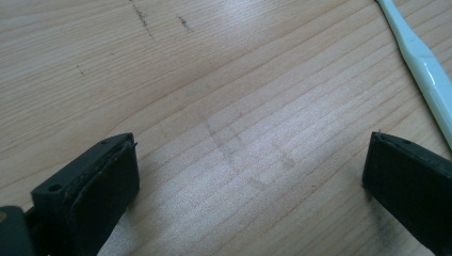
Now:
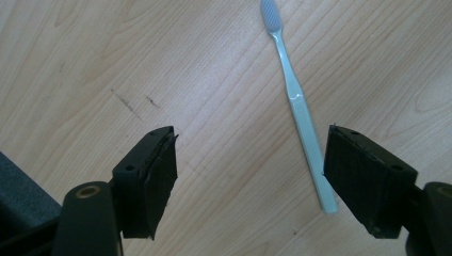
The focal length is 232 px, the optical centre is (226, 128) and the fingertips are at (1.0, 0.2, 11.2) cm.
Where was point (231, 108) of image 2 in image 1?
[310, 55]
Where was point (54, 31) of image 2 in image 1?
out of view
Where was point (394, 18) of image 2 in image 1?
out of view
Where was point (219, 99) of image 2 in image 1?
[292, 41]
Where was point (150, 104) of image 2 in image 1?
[180, 25]
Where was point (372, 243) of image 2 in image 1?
out of view
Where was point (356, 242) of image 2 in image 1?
out of view
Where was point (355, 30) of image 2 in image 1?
out of view
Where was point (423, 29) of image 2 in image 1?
out of view
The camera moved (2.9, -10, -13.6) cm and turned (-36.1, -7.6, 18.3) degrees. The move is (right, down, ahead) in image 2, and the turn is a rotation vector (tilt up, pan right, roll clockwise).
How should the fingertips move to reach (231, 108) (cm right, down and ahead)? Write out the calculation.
Same point in image 1: (310, 55)
Lens distortion: small
Without the rotation = (310, 55) rotated by (36.1, 7.6, -18.3) degrees = (337, -266)
Shift in y = -266 - 108 = -374 px
Pixels from centre = -266 - 128 = -394 px
Depth = (focal length * move down - pixels from centre * move ahead) / shift = (232 * (-10) - (-394) * (-13.6)) / (-374) = (-2320 - 5358.4) / (-374) = -7678.4 / (-374) = 20.5 cm
Right of the camera = (x - centre x) * depth / focal length = (231 - 226) * 20.5 / 232 = 0.4 cm
Down from the camera = (y - centre y) * depth / focal length = (108 - 128) * 20.5 / 232 = -1.8 cm
Offset = (right, down, depth) - fingertips = (0.4, -1.8, 20.5) - (1.0, 0.2, 11.2) = (-0.6, -2.0, 9.3) cm
Would the fingertips close on that exact spot? no
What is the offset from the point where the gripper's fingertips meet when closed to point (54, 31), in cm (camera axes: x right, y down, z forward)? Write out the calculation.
Same point in image 1: out of view, so can't triangulate
Depth by eye ~ 22.1 cm
Right of the camera = (x - centre x) * depth / focal length = (54 - 226) * 22.1 / 232 = -16.4 cm
Down from the camera = (y - centre y) * depth / focal length = (31 - 128) * 22.1 / 232 = -9.2 cm
Offset = (right, down, depth) - fingertips = (-16.4, -9.2, 22.1) - (1.0, 0.2, 11.2) = (-17.4, -9.4, 10.9) cm
Would the fingertips close on that exact spot? no
